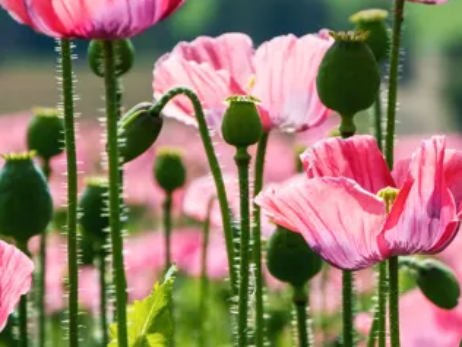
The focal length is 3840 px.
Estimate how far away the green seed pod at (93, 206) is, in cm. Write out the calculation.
Endpoints: (93, 177), (94, 241)
Real span ≈ 2.8 cm
Apparent span = sqrt((94 - 93)^2 + (241 - 177)^2) = 64 px
Depth = focal length * real span / apparent span = 3840 * 2.8 / 64 = 168.0 cm
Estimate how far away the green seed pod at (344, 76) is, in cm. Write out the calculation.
Endpoints: (345, 32), (345, 121)
Real span ≈ 3.5 cm
Apparent span = 121 - 32 = 89 px
Depth = focal length * real span / apparent span = 3840 * 3.5 / 89 = 151.0 cm
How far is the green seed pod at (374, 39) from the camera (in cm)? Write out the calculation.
Endpoints: (353, 13), (386, 60)
Real span ≈ 2.4 cm
Apparent span = sqrt((386 - 353)^2 + (60 - 13)^2) = 57 px
Depth = focal length * real span / apparent span = 3840 * 2.4 / 57 = 161.7 cm
